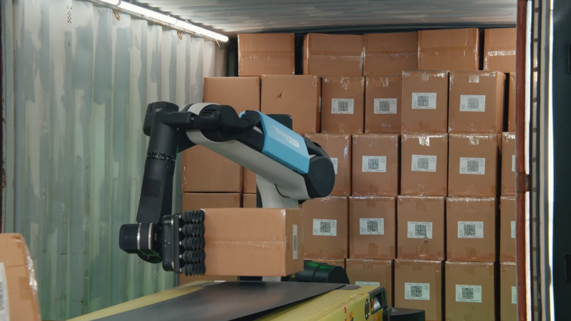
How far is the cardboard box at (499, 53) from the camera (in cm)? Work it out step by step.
Endpoints: (502, 28), (502, 72)
Physical size ≈ 34.5 cm
Apparent size = 72 - 28 = 44 px
Focal length ≈ 590 px
Depth = focal length · physical size / apparent size = 590 · 34.5 / 44 = 462.6 cm
